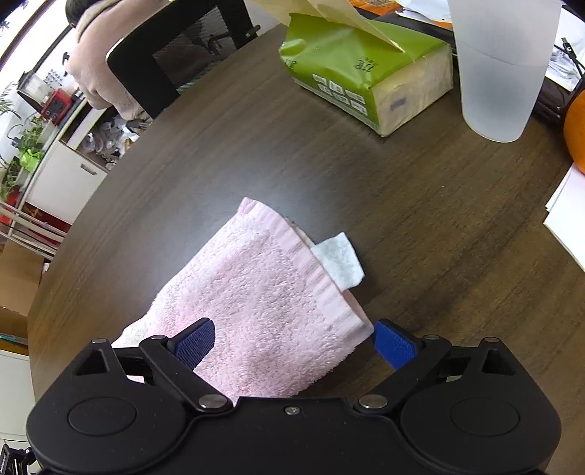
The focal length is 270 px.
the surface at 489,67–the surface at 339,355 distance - 205mm
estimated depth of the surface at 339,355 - 153mm
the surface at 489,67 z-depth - 106mm
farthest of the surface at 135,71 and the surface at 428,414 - the surface at 135,71
